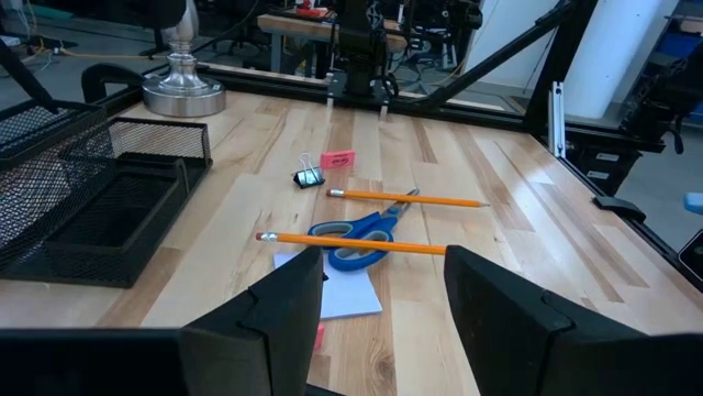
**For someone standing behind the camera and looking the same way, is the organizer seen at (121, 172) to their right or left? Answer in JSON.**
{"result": "left"}

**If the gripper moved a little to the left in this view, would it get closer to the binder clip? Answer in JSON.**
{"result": "yes"}

